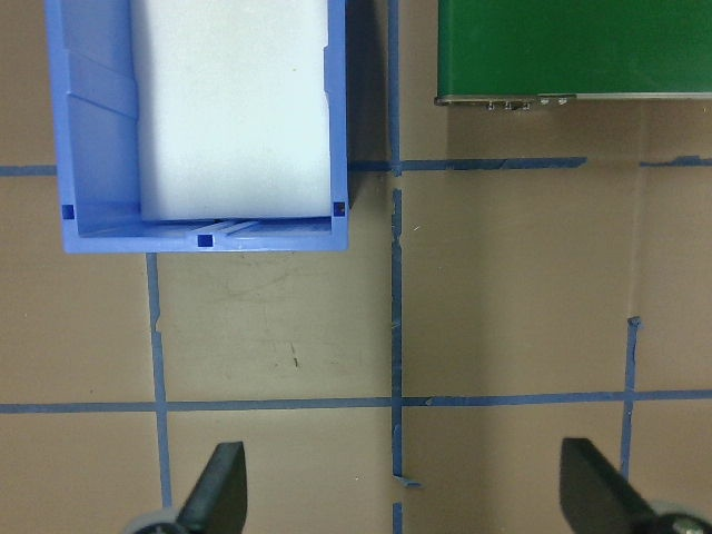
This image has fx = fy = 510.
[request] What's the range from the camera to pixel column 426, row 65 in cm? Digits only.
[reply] 48.3
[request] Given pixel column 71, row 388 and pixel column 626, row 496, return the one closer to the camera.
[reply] pixel column 626, row 496
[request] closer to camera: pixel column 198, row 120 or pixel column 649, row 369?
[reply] pixel column 198, row 120
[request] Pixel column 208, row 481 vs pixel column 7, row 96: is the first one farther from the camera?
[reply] no
